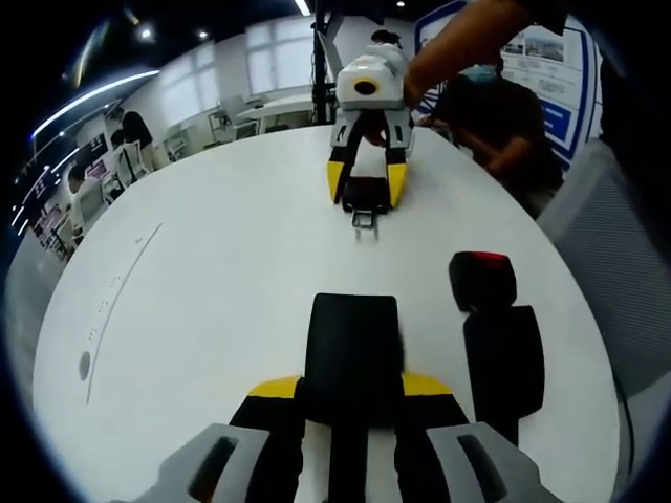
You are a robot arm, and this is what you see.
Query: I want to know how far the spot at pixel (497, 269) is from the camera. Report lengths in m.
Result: Close to 0.134 meters.
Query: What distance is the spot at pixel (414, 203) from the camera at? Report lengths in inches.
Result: It's 9.5 inches away.
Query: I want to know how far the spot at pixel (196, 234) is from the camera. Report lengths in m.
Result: The camera is 0.230 meters from the spot at pixel (196, 234).
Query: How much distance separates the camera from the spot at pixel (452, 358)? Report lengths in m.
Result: Its depth is about 0.125 meters.
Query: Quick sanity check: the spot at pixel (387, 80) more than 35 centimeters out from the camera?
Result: nope
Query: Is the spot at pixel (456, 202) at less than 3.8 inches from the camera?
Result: nope
